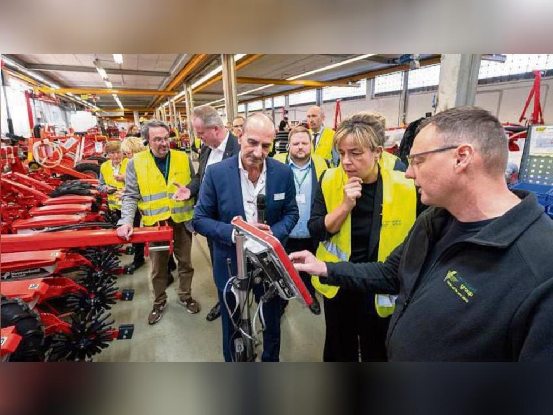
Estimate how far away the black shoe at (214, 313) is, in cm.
252.3
